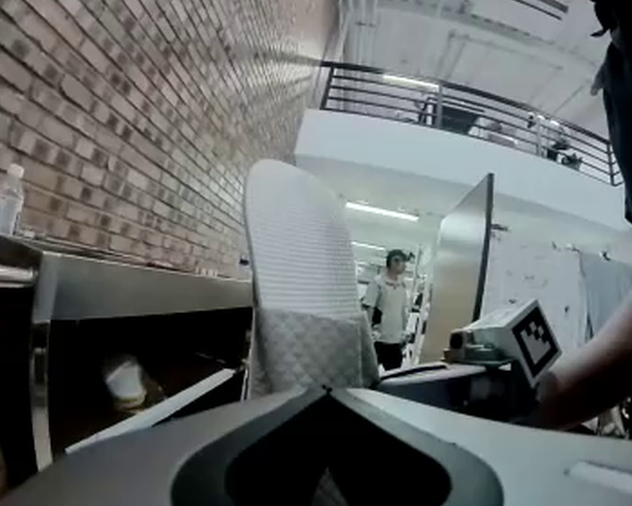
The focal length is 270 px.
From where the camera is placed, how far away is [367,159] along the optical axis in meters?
2.77

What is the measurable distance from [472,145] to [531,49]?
2.91m

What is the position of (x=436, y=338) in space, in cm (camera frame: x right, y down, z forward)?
(81.4, 58.3, 170.5)

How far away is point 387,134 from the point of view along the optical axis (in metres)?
2.79

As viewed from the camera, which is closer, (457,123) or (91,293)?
(91,293)

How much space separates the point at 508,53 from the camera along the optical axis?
3.42m

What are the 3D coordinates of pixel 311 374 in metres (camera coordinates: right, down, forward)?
(-0.003, 0.082, 0.174)

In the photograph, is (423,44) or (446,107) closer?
(446,107)

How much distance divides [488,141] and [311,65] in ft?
7.18

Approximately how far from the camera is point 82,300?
11.18 inches

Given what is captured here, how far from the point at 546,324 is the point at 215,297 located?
63.5 cm

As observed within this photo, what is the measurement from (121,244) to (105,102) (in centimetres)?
48.1

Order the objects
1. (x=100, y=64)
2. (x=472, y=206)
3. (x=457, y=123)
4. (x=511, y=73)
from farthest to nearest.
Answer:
(x=511, y=73) → (x=457, y=123) → (x=472, y=206) → (x=100, y=64)

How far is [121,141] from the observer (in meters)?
0.77

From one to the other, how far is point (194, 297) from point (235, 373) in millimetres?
455

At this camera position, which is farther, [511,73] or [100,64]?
[511,73]

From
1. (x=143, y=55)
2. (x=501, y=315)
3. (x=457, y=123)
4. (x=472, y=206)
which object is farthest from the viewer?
(x=457, y=123)

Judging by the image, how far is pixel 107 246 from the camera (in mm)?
800

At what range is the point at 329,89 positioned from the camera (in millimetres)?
3065

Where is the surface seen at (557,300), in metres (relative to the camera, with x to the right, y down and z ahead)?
(1.993, 0.390, 1.786)

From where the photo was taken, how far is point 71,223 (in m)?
0.64

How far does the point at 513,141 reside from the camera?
2.87 meters

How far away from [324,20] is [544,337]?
382.1cm
